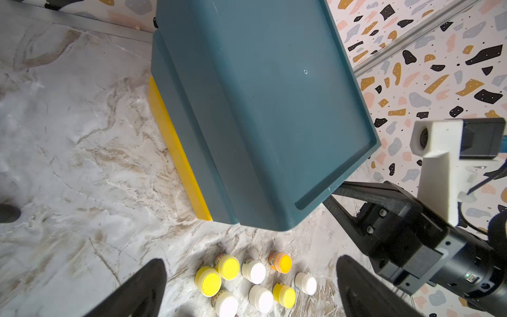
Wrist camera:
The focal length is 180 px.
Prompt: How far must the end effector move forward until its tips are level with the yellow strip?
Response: 14.7 centimetres or so.

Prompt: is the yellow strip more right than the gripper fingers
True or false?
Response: False

